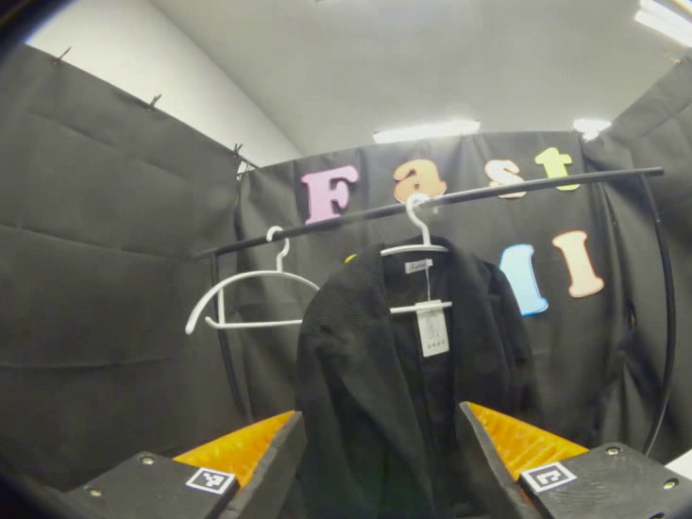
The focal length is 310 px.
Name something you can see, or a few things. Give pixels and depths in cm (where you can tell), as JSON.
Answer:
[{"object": "black rail", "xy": [438, 200], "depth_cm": 47.5}, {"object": "empty white hanger", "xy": [245, 299]}, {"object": "black jacket", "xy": [387, 408], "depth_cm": 31.5}]

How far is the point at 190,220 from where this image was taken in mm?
1200

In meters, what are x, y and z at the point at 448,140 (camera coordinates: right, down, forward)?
(0.482, -0.658, 1.287)

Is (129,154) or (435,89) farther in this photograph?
(435,89)

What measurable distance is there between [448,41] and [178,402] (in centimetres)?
286.0

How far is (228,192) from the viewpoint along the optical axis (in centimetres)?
150.8

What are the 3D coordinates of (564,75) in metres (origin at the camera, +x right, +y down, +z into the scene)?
(1.677, -1.699, 1.481)

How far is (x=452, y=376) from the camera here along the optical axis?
433 mm

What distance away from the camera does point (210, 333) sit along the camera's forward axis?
1.131m

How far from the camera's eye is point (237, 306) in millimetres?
1320

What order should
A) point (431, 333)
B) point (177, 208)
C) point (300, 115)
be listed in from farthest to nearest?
1. point (300, 115)
2. point (177, 208)
3. point (431, 333)

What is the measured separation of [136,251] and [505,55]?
2665 mm

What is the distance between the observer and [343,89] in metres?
2.219

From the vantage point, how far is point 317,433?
29.3 cm

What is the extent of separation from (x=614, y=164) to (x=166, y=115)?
2.136m

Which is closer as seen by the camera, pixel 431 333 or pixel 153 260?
pixel 431 333

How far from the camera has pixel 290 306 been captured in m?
1.243

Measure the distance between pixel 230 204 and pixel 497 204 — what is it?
1.290 meters
